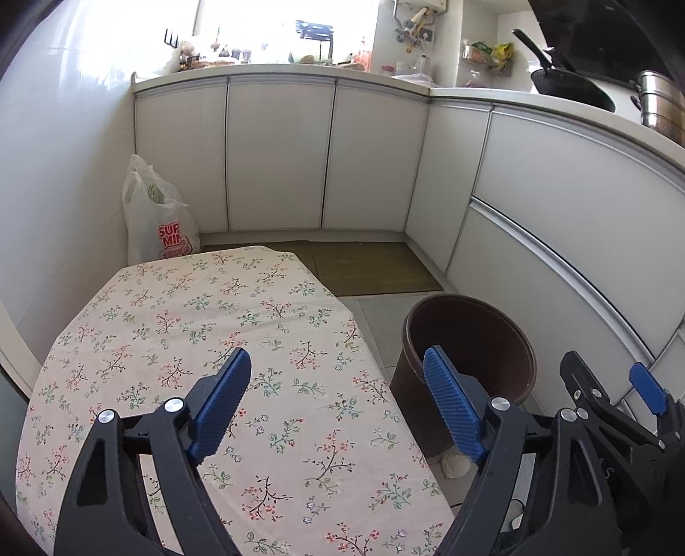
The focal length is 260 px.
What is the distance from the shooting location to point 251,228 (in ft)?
3.575

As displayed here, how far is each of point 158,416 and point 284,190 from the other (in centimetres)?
106.0

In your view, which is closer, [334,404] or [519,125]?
[334,404]

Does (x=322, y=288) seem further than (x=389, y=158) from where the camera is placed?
No

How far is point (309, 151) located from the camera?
94.4cm

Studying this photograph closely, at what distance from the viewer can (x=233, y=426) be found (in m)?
0.273

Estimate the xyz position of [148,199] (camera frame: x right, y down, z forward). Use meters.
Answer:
(-0.654, -0.289, 0.707)

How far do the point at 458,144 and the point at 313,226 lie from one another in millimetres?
700

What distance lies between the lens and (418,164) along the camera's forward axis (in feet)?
3.467

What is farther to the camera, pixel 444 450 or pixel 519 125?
pixel 519 125

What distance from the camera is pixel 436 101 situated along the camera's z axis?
83.9cm

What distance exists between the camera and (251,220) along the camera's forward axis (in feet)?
3.506

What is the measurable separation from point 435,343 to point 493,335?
132 mm

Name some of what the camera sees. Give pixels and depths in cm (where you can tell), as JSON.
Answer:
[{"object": "pan", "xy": [570, 88]}, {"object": "wad", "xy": [455, 464], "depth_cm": 44.3}, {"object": "white shopping bag", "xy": [156, 223], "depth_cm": 75.7}, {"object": "floral-cloth table", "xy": [193, 342], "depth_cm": 37.0}]

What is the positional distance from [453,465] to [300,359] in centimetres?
43.4

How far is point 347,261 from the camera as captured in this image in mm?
1124

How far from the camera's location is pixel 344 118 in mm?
888

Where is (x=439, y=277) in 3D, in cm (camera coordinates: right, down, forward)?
(42.5, -2.3, 103.9)
